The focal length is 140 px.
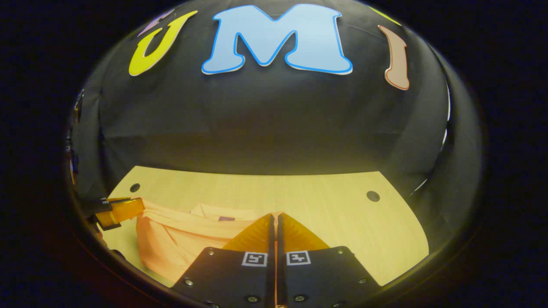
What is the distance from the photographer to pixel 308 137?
360mm

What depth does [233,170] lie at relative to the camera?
418mm

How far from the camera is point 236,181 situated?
40.3 centimetres

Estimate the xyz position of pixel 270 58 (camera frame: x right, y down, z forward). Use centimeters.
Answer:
(-0.7, -23.8, 23.9)

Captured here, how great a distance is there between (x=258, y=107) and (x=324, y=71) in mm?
186

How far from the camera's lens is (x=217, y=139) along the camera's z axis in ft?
1.144

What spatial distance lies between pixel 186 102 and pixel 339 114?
398 millimetres

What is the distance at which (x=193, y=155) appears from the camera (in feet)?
1.240

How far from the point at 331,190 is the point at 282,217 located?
0.309m

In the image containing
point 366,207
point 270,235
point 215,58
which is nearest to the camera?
point 270,235

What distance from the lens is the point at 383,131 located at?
13.51 inches

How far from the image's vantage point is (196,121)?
0.314 meters

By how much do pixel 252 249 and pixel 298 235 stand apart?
0.132 feet

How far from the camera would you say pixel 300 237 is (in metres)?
0.088

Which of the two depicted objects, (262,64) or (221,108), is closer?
(262,64)

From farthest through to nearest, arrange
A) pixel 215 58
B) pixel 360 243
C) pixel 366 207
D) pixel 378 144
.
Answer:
pixel 378 144
pixel 366 207
pixel 215 58
pixel 360 243

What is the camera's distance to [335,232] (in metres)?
0.248

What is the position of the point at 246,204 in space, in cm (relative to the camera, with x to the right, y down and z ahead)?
(-6.9, 14.5, 32.7)

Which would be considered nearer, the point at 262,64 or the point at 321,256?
the point at 321,256

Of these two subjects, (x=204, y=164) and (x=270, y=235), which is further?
(x=204, y=164)

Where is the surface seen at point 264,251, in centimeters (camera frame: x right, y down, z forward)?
(-0.7, 7.2, 7.0)

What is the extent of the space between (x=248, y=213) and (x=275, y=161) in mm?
183

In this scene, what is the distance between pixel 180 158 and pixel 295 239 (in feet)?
1.446
